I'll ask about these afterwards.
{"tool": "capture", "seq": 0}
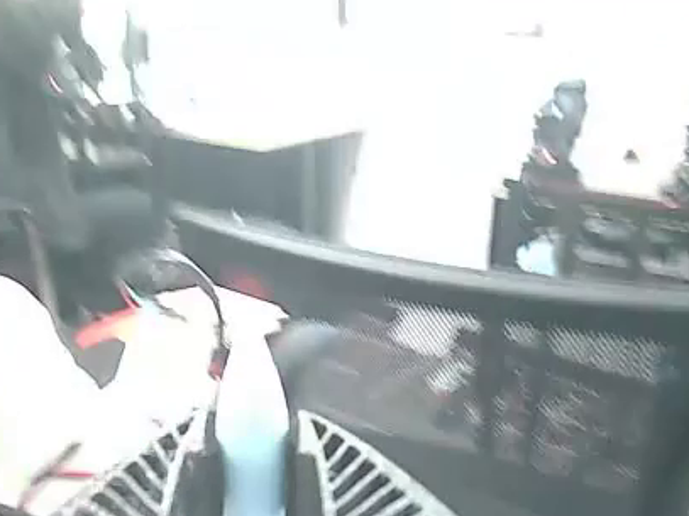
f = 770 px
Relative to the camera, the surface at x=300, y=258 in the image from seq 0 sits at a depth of 581 millimeters.
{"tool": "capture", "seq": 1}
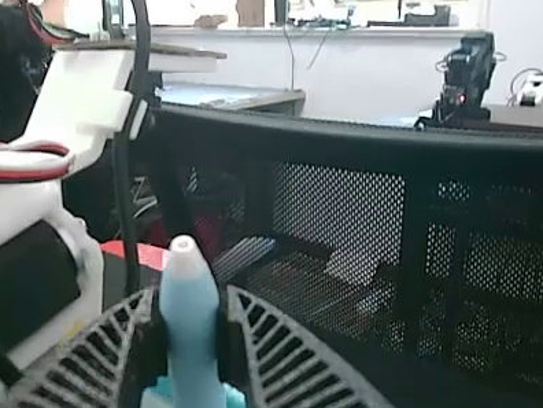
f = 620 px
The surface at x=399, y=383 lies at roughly 457 millimeters from the camera.
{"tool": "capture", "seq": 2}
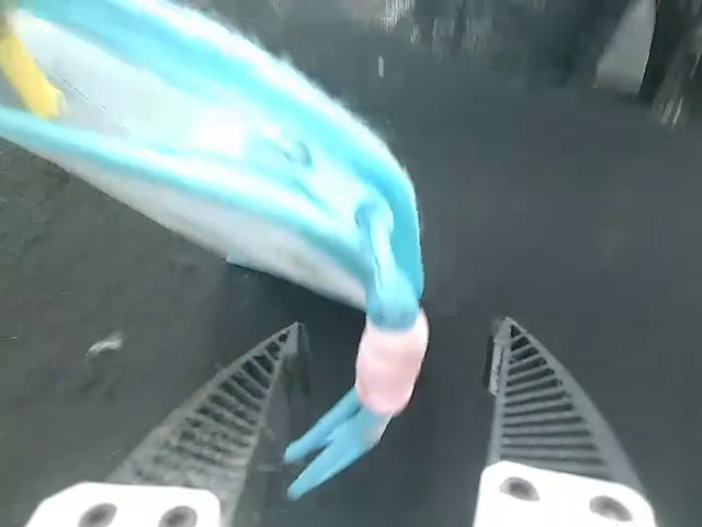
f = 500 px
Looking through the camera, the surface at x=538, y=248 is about 295 millimeters away.
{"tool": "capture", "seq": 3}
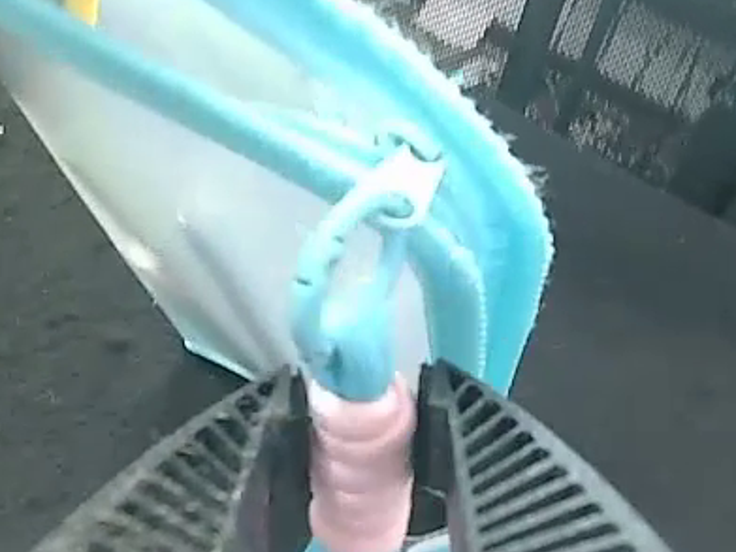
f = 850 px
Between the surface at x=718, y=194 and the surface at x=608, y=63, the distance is 98 millimeters.
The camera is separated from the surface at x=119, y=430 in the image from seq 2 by 232 millimeters.
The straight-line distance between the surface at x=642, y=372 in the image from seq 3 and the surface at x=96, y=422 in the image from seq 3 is 211 millimeters.
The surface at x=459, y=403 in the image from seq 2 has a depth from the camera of 241 millimeters.
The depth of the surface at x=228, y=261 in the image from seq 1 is 602 millimeters.
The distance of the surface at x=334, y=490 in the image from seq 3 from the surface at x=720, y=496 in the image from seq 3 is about 225 millimeters.
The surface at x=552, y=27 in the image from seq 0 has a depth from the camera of 1995 millimeters.
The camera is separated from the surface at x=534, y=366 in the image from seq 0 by 573 millimeters.
